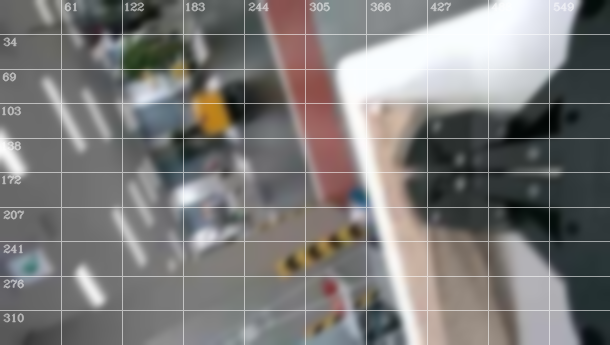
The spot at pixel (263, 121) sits 14.3 feet from the camera.
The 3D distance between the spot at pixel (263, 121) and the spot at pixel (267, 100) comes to 2.1 feet.
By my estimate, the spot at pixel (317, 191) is 11.3 feet from the camera.
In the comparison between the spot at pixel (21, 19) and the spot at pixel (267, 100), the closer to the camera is the spot at pixel (267, 100).
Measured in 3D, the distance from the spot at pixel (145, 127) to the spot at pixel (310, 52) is 41.4 feet.
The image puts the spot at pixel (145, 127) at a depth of 42.9 feet.
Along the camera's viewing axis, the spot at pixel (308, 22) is 7.1 feet out.
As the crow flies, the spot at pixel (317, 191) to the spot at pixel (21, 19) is 18.9 feet.
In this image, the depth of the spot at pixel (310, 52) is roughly 7.7 feet.
